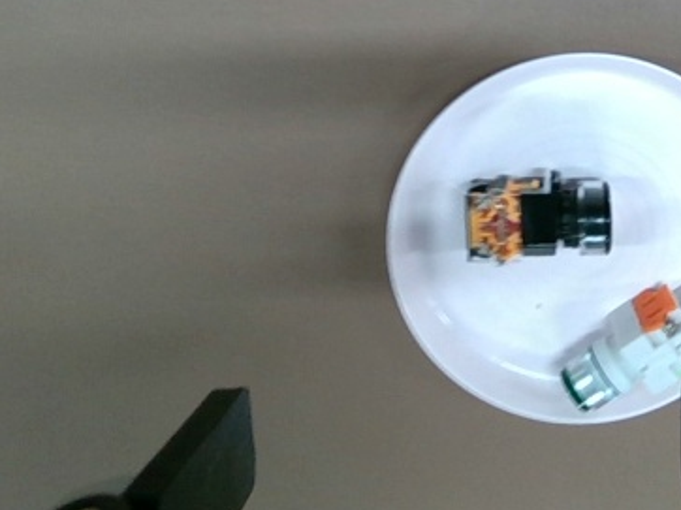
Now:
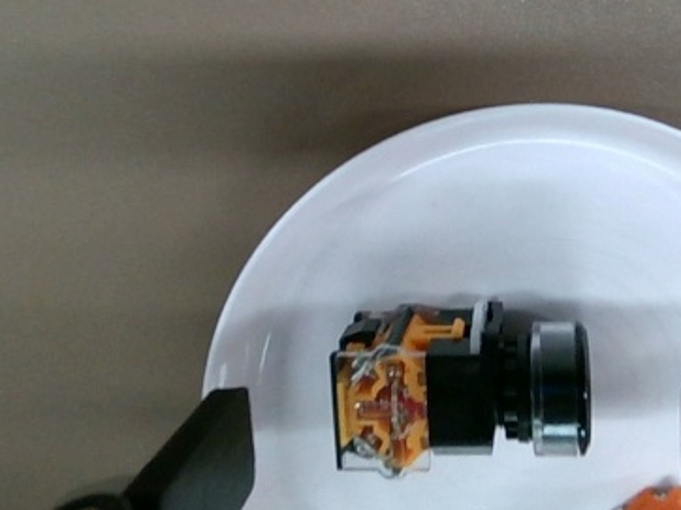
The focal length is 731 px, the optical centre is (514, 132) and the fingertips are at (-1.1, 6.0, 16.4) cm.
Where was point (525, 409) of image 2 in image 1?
[575, 228]
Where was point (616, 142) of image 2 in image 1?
[627, 75]
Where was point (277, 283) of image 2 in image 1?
[427, 163]
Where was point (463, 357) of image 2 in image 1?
[541, 195]
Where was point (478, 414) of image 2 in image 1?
[549, 231]
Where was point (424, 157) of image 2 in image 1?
[512, 86]
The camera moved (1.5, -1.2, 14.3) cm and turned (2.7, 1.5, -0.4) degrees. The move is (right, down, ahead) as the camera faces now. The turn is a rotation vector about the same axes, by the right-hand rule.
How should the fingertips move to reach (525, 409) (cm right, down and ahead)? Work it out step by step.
Same point in image 1: (575, 228)
Lens distortion: small
Corrected for the turn = (575, 228) rotated by (-2.7, -1.5, 0.4) degrees = (555, 263)
Parallax in y = 263 - 409 = -146 px
Pixels from centre = 263 - 132 = 131 px
Depth = (focal length * move down - pixels from centre * move ahead) / parallax = (731 * (-1.2) - 131 * 14.3) / (-146) = (-877.2 - 1873.3) / (-146) = -2750.5 / (-146) = 18.8 cm
Right of the camera = (x - centre x) * depth / focal length = (525 - 514) * 18.8 / 731 = 0.3 cm
Down from the camera = (y - centre y) * depth / focal length = (409 - 132) * 18.8 / 731 = 7.1 cm
From the fingertips = (right, down, depth) - fingertips = (0.3, 7.1, 18.8) - (-1.1, 6.0, 16.4) = (1.4, 1.1, 2.4) cm
Between the fingers? no
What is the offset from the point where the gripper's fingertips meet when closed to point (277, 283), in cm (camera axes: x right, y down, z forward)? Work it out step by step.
Same point in image 1: (427, 163)
Lens distortion: small
Corrected for the turn = (427, 163) rotated by (-2.7, -1.5, 0.4) degrees = (407, 197)
Parallax in x = 407 - 277 = 130 px
Pixels from centre = 407 - 514 = -107 px
Depth = (focal length * move right - pixels from centre * move ahead) / parallax = (731 * 1.5 - (-107) * 14.3) / 130 = (1096.5 - (-1530.1)) / 130 = 2626.6 / 130 = 20.2 cm
Right of the camera = (x - centre x) * depth / focal length = (277 - 514) * 20.2 / 731 = -6.5 cm
Down from the camera = (y - centre y) * depth / focal length = (283 - 132) * 20.2 / 731 = 4.2 cm
From the fingertips = (right, down, depth) - fingertips = (-6.5, 4.2, 20.2) - (-1.1, 6.0, 16.4) = (-5.4, -1.8, 3.8) cm
Between the fingers? no
